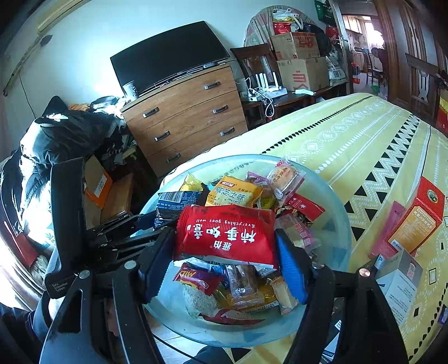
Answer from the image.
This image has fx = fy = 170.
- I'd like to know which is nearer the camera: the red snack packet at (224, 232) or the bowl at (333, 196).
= red snack packet
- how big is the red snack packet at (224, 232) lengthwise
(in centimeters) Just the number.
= 6.5
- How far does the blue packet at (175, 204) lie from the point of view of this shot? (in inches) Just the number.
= 7.4
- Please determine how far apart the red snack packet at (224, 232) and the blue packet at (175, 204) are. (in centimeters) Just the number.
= 10.2
